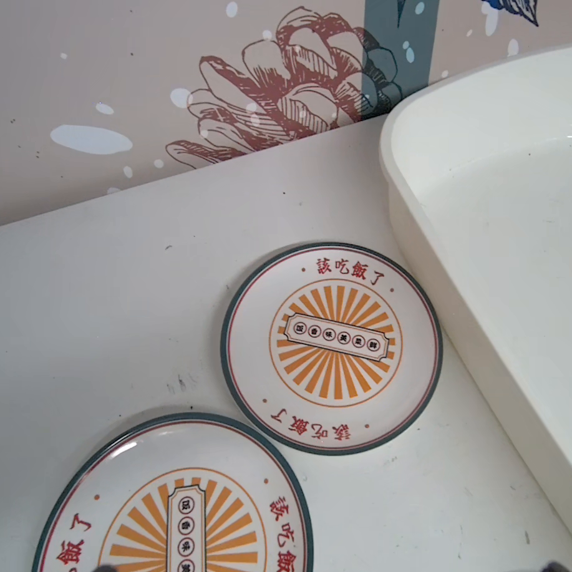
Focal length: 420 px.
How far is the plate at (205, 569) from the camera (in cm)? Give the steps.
Physical size ≈ 18.0 cm
Opposite edges: (34, 569), (311, 569)
Apparent size = 311 − 34 = 277 px
Distance = focal length × physical size ÷ apparent size = 420 × 18.0 ÷ 277 = 27.3 cm
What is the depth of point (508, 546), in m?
0.296
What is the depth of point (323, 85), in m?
0.442
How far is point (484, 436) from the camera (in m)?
0.329
